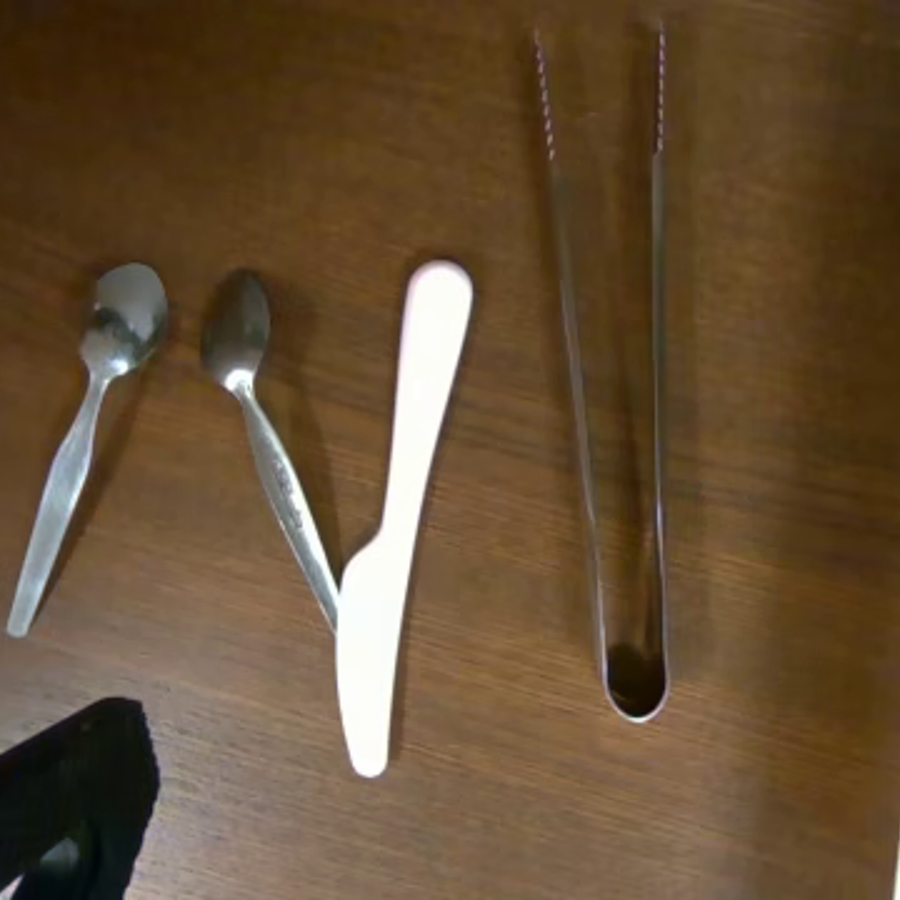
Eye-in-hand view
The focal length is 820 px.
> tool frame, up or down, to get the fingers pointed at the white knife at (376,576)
It's down.
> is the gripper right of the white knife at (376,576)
Yes.
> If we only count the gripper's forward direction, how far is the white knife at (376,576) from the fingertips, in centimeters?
That'd be 15.9 cm.
